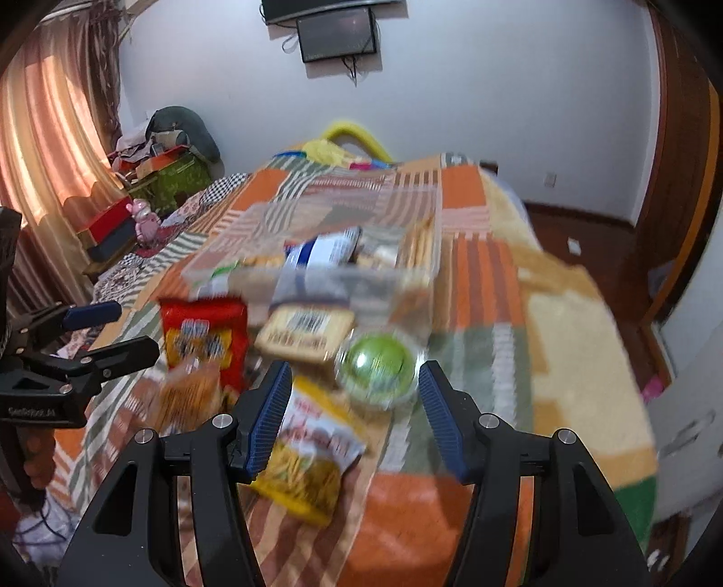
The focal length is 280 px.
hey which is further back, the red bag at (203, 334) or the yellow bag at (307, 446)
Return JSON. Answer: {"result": "red bag"}
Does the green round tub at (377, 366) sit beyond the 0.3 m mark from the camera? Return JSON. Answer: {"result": false}
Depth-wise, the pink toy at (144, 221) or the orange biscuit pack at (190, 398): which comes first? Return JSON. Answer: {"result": "orange biscuit pack"}
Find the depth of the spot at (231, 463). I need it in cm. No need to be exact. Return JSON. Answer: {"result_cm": 6}
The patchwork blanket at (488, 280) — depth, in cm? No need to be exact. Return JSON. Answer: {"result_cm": 24}
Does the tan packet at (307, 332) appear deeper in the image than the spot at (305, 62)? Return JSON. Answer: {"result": false}
